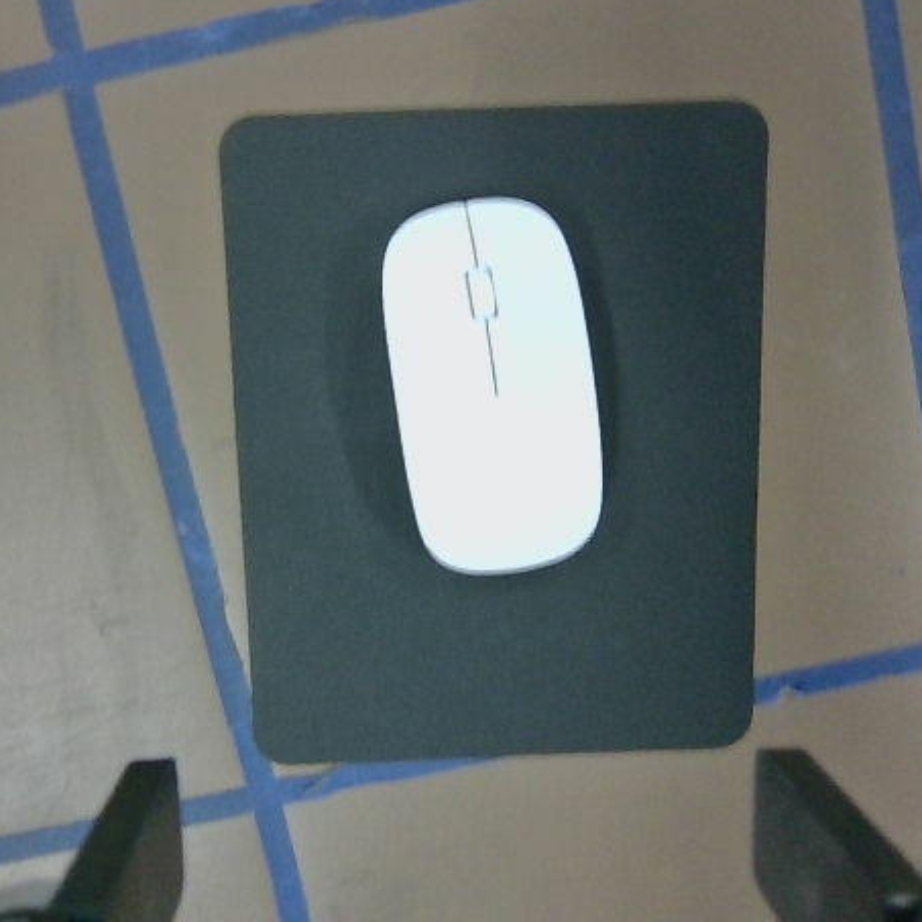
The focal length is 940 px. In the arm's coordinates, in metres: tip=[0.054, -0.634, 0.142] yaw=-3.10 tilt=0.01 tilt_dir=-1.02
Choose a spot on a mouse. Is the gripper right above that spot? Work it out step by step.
Mouse: pixel (483, 316)
Spot straight below the gripper: (432, 577)
Error right in the picture ≈ 0.014 m
Error up in the picture ≈ 0.082 m
Picture right, in the arm's axes = (cos(yaw), sin(yaw)) = (cos(-3.10), sin(-3.10)) = (-0.999, -0.042)
Picture up, in the arm's axes = (-sin(yaw), cos(yaw)) = (0.042, -0.999)
Move = error right × picture right + error up × picture up = 0.014 × (-0.999, -0.042) + 0.082 × (0.042, -0.999) = (-0.011, -0.083) m
Goal = tip + move = (0.054, -0.634) + (-0.011, -0.083) = (0.043, -0.717) m
Distance to move = √((-0.011)² + (-0.083)²) = 0.084 m
Lined up (within 0.02 m)? 0.084 ≥ 0.02, so no
